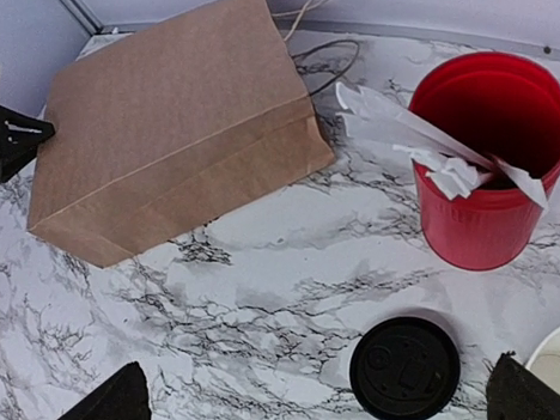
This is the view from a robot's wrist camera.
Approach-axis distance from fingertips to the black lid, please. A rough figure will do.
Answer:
14 cm
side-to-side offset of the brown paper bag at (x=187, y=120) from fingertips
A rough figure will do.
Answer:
left: 11 cm
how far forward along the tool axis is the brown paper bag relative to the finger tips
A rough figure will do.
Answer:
28 cm
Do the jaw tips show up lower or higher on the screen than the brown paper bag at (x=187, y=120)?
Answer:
lower
